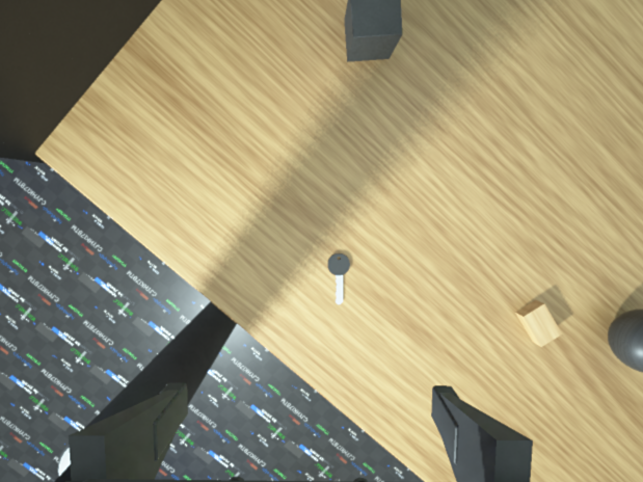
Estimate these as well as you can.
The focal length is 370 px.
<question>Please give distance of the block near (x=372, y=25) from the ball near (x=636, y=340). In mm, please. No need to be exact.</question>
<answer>Straight line: 398 millimeters.</answer>
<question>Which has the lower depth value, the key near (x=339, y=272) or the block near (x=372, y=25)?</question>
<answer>The block is closer.</answer>
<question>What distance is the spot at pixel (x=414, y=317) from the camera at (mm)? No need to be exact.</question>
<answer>Estimated at 411 millimeters.</answer>
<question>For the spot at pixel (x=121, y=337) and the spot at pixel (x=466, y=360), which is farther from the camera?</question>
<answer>The spot at pixel (x=121, y=337) is further.</answer>
